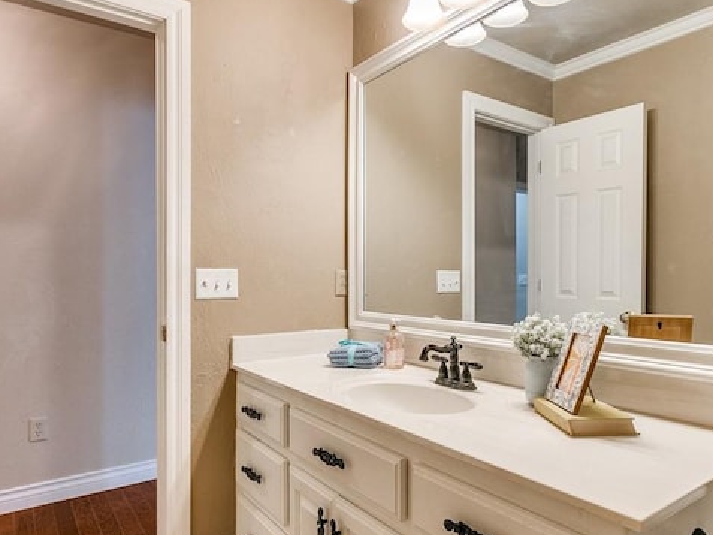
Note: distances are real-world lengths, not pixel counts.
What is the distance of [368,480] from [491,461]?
0.40 m

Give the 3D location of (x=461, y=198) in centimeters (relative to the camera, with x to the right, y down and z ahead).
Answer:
(38, -25, 184)

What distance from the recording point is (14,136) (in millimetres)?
2374

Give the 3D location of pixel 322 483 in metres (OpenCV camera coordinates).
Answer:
(-0.09, 0.59, 1.33)

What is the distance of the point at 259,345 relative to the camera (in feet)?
6.38

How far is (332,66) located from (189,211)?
0.93 metres

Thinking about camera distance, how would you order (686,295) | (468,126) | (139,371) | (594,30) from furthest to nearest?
(139,371), (468,126), (594,30), (686,295)

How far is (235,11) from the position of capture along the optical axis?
1954mm

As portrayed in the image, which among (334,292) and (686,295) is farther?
(334,292)

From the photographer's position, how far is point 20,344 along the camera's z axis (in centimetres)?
235

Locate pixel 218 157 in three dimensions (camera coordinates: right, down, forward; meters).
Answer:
(-0.52, -0.41, 1.89)

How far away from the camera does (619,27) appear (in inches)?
52.6

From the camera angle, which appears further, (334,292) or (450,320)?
(334,292)

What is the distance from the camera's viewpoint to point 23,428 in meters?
2.35

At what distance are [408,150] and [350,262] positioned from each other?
1.77ft

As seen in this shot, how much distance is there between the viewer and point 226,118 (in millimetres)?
1916

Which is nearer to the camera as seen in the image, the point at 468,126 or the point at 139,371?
the point at 468,126

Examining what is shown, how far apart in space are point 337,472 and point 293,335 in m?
0.82

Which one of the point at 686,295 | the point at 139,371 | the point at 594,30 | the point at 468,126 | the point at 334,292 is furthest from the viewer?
the point at 139,371

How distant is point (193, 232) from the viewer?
1.82m

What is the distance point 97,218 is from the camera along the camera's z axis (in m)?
2.59

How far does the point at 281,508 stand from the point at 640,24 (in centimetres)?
167

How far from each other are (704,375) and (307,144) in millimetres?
1613
